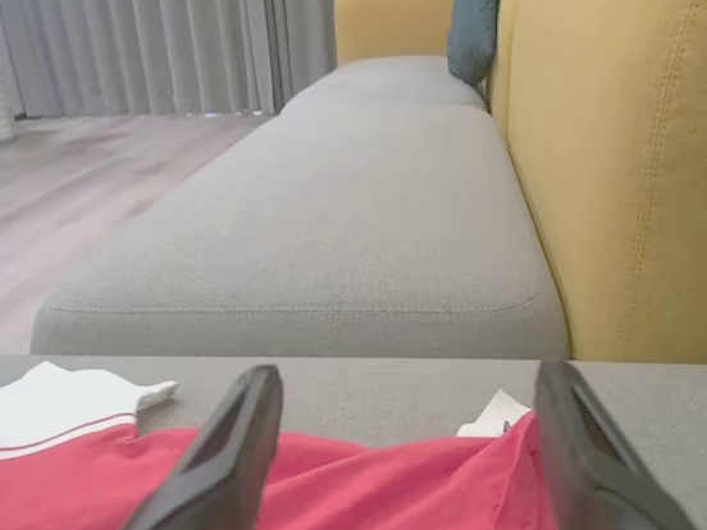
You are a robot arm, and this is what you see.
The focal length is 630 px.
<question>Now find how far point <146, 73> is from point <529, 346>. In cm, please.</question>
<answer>approx. 371.6 cm</answer>
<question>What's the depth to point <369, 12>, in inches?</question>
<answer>approx. 109.5 in</answer>
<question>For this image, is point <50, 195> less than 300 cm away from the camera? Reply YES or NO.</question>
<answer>YES</answer>
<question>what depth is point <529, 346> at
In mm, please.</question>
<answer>approx. 601 mm</answer>
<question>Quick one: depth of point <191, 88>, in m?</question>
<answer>approx. 3.864 m</answer>
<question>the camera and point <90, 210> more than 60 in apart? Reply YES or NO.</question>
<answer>YES</answer>
